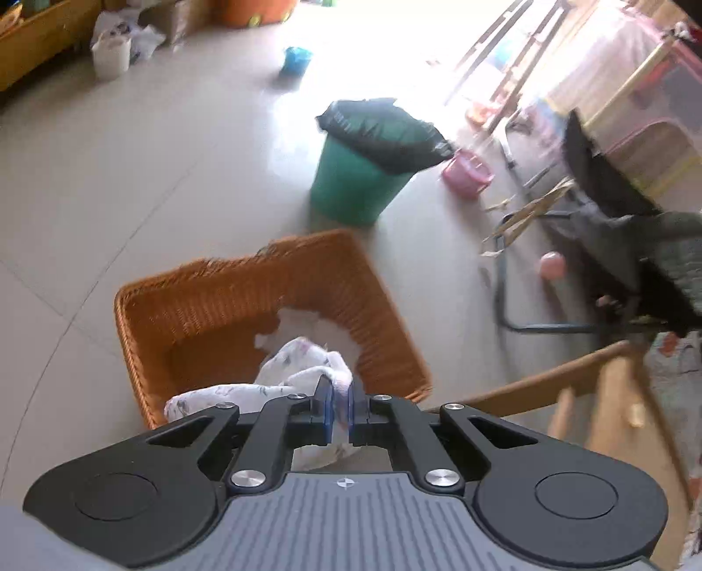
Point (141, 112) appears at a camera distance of 29.2 inches.
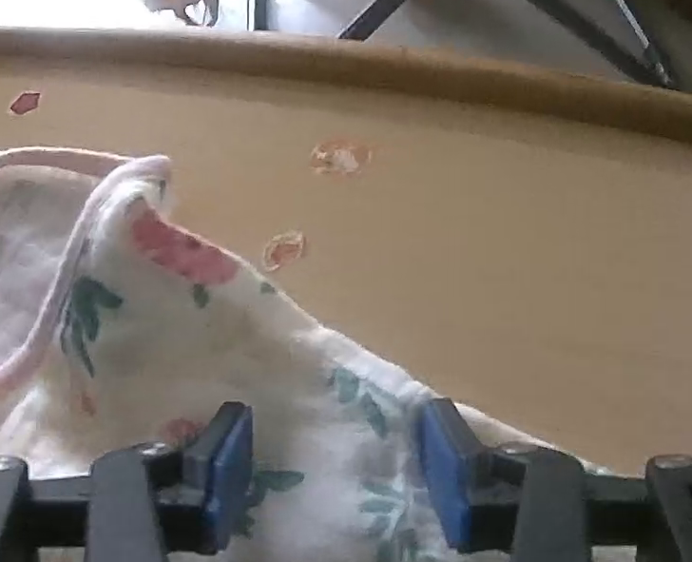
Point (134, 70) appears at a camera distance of 10.0 inches.
